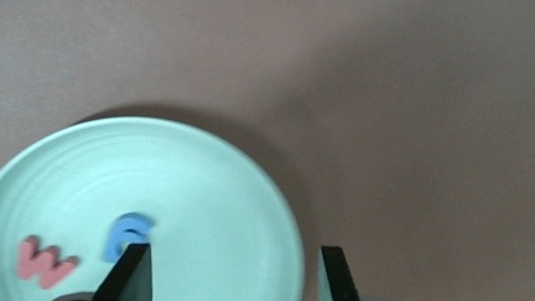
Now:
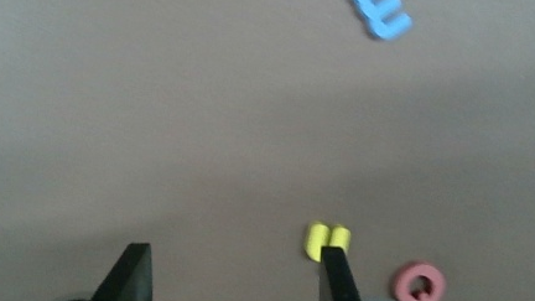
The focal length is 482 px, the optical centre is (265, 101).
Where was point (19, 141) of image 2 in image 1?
[474, 109]
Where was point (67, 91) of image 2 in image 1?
[499, 51]
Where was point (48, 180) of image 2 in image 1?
[505, 130]
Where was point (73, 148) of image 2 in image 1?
[517, 96]
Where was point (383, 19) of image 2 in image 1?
out of view
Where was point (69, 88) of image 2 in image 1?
[500, 48]
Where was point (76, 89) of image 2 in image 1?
[505, 47]
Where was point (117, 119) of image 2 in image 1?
out of view
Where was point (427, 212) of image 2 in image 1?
out of view
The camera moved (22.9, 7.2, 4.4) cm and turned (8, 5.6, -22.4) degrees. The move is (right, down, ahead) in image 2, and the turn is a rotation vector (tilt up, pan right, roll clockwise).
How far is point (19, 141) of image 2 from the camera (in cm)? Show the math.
Same point in image 1: (474, 109)
Lens distortion: small
Without the rotation = (474, 109) rotated by (-8, -5.6, 22.4) degrees = (394, 243)
Shift in x = 394 - 19 = 375 px
Pixels from centre = 394 - 265 = 129 px
Depth = (focal length · move right - pixels from centre · move ahead) / shift = (482 · 22.9 - 129 · 4.4) / 375 = (11037.8 - 567.6) / 375 = 10470.2 / 375 = 27.9 cm
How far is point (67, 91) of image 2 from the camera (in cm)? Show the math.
Same point in image 1: (499, 51)
Lens distortion: small
Without the rotation = (499, 51) rotated by (-8, -5.6, 22.4) degrees = (434, 198)
Shift in x = 434 - 67 = 367 px
Pixels from centre = 434 - 265 = 169 px
Depth = (focal length · move right - pixels from centre · move ahead) / shift = (482 · 22.9 - 169 · 4.4) / 367 = (11037.8 - 743.6) / 367 = 10294.2 / 367 = 28.0 cm
